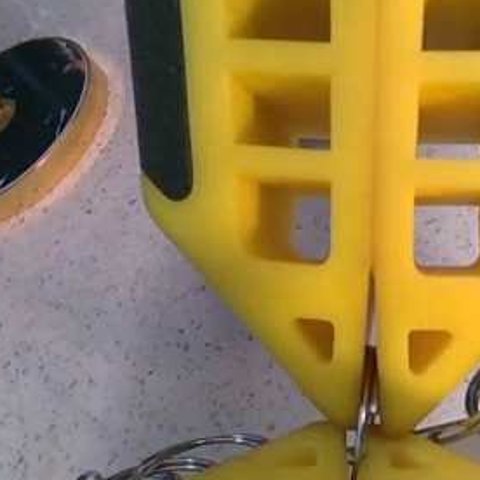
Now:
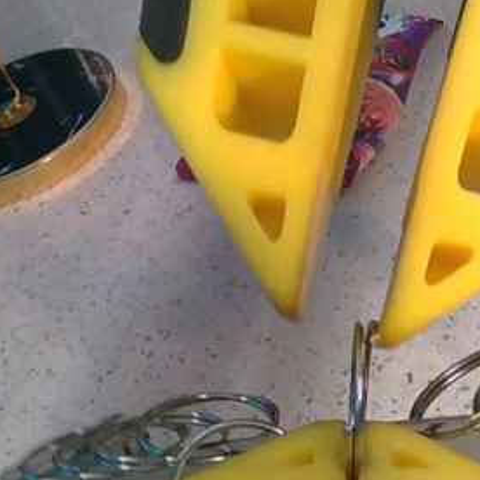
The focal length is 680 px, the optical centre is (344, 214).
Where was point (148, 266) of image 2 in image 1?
[165, 256]
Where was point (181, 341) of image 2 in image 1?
[214, 328]
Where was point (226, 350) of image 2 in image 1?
hidden
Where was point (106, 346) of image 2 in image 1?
[142, 346]
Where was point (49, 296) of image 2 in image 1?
[74, 304]
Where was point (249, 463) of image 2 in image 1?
on the gripper
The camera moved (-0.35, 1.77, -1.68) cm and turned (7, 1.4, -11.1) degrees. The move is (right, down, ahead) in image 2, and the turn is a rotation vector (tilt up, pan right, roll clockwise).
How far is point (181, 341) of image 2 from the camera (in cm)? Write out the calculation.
Match in image 1: (214, 328)
Lens distortion: small
Corrected for the turn = (214, 328) rotated by (-7, -1.4, 11.1) degrees = (165, 386)
Shift in y = 386 - 341 = 45 px
Pixels from centre = 386 - 214 = 172 px
Depth = (focal length * move down - pixels from centre * move ahead) / shift = (680 * 1.77 - 172 * (-1.68)) / 45 = (1203.6 - (-288.96)) / 45 = 1492.56 / 45 = 33.2 cm
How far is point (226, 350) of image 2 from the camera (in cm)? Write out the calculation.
Match in image 1: hidden, so can't triangulate
Depth ~ 32.6 cm
